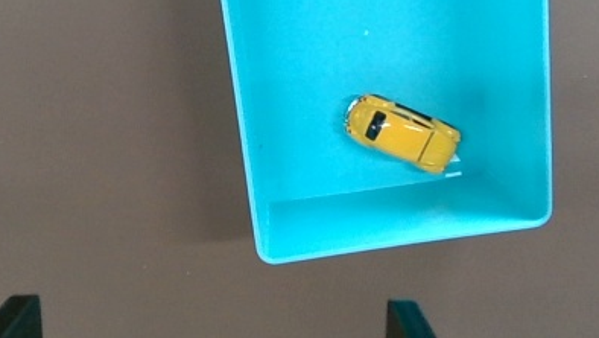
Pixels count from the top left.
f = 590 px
L/R of the car @ <402, 133> w.r.t. gripper	right
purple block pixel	not in the image
